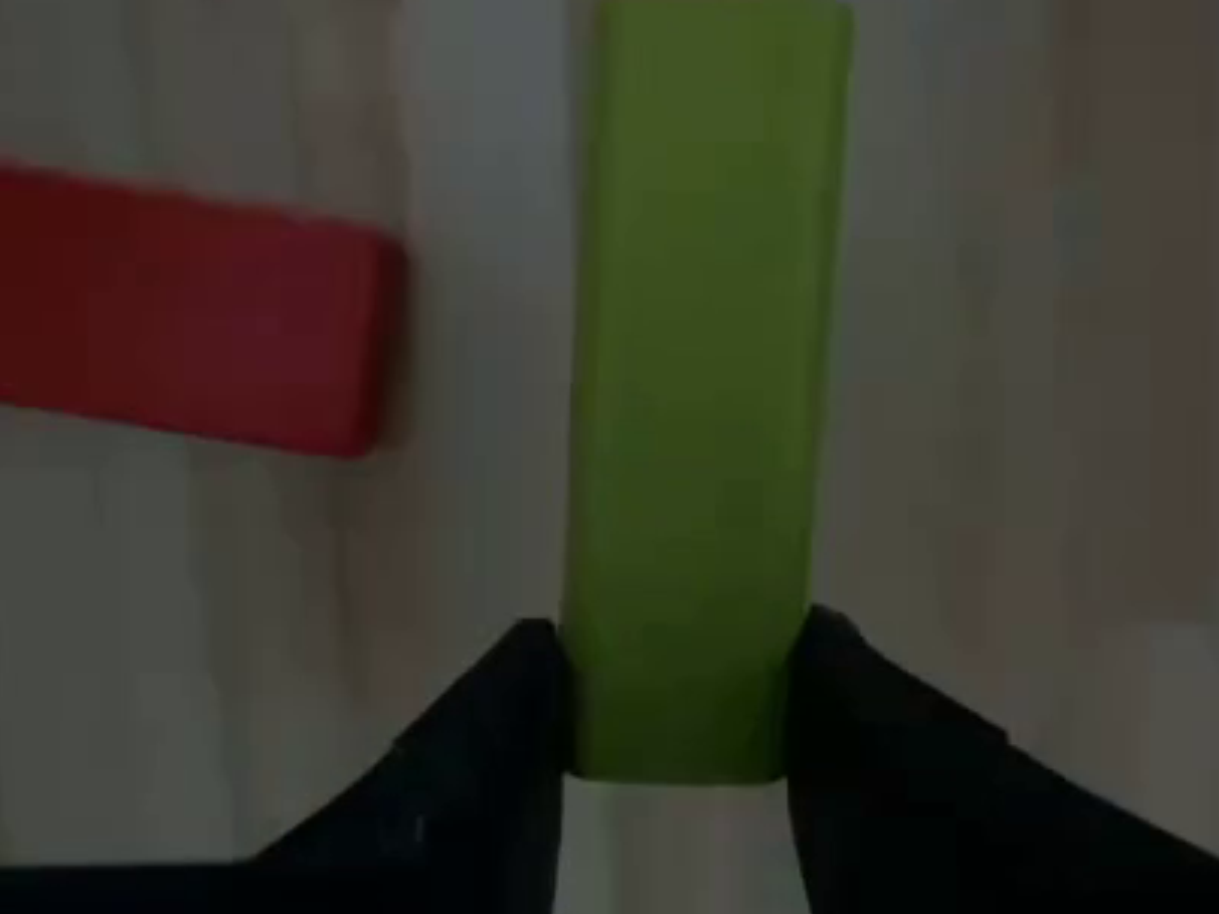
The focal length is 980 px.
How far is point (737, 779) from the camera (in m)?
0.094
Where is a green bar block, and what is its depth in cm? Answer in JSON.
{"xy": [698, 372], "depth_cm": 9.2}
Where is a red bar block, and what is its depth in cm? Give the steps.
Position in the image: (149, 342)
Edges: (123, 422), (161, 192)
Span in the image = √((161 − 123)² + (422 − 192)²) = 233 px
True span ≈ 2.9 cm
Distance = focal length × true span ÷ span in the image = 980 × 2.9 ÷ 233 = 12.2 cm
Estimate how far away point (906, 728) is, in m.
0.078
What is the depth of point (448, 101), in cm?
13.0
